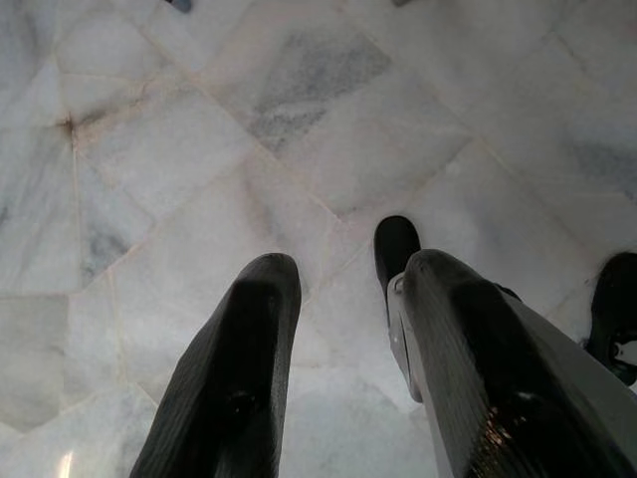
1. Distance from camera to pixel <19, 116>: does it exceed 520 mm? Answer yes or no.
yes
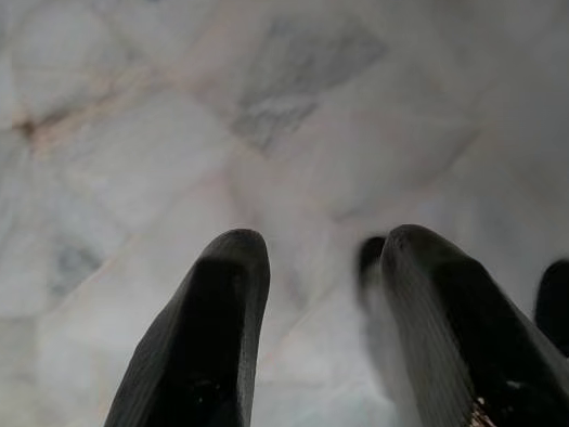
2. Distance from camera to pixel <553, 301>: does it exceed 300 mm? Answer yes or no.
yes
